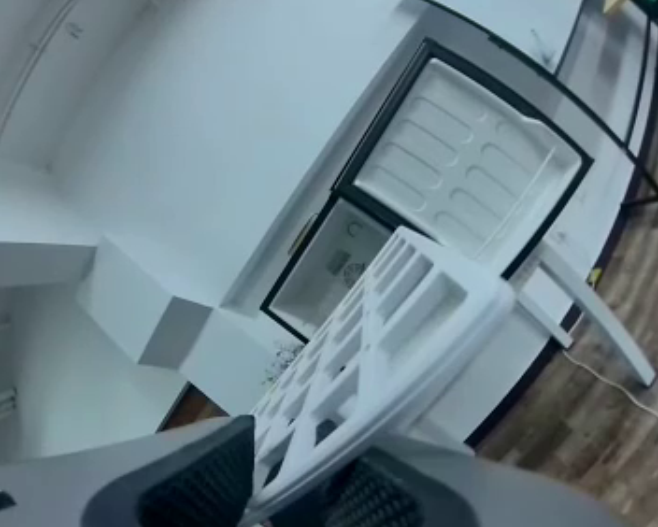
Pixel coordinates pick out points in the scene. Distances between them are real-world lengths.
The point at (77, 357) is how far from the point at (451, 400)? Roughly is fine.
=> It's about 84 inches.
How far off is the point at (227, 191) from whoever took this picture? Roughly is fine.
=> Estimated at 46 inches.
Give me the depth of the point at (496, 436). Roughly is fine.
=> Its depth is about 44 inches.
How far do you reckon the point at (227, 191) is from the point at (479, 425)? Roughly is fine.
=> I get 63 inches.
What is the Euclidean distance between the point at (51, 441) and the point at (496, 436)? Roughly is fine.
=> Around 119 inches, point to point.
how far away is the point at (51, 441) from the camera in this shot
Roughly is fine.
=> The point at (51, 441) sits about 51 inches away.
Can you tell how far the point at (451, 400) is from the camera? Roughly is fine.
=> Around 47 inches.
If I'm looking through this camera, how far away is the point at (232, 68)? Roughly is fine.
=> The camera is 47 inches from the point at (232, 68).
